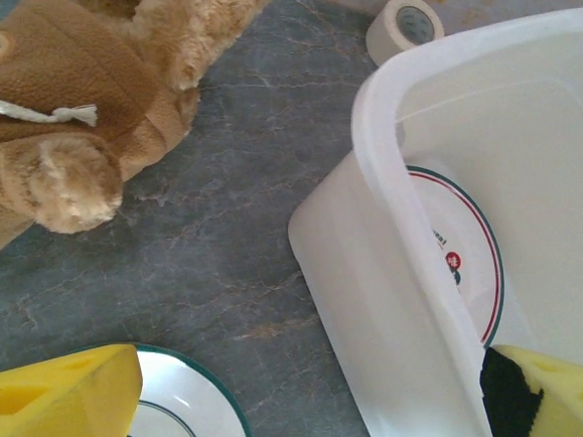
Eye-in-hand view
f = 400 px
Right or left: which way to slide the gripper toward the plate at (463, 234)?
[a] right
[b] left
a
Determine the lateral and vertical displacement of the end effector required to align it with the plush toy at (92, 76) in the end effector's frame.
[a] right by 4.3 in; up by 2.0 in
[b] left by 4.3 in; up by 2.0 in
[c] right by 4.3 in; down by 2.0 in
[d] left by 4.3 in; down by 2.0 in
b
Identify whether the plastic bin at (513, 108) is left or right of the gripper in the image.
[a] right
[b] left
a
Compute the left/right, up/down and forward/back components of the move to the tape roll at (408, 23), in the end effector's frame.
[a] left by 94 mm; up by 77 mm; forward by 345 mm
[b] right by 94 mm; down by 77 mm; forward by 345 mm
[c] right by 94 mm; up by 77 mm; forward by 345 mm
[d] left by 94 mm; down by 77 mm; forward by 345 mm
c
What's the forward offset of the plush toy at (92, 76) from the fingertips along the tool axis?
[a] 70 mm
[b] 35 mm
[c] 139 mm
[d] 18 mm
c
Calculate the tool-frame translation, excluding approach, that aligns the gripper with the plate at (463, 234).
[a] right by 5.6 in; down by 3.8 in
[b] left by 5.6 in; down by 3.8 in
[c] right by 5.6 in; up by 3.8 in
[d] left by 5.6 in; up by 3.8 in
a
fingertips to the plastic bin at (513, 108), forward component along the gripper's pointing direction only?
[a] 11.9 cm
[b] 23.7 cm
b
